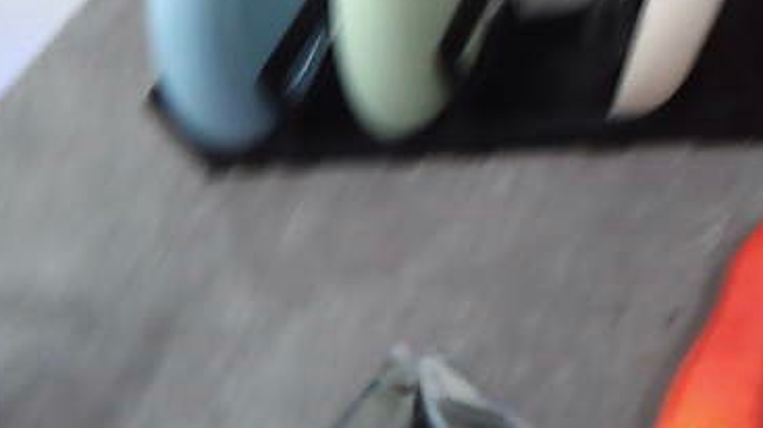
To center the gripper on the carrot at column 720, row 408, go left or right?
Pretty sure it's right.
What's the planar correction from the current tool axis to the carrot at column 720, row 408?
Move the gripper 0.11 metres right and 0.12 metres down.
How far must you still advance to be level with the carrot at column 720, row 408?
It's 0.18 metres.
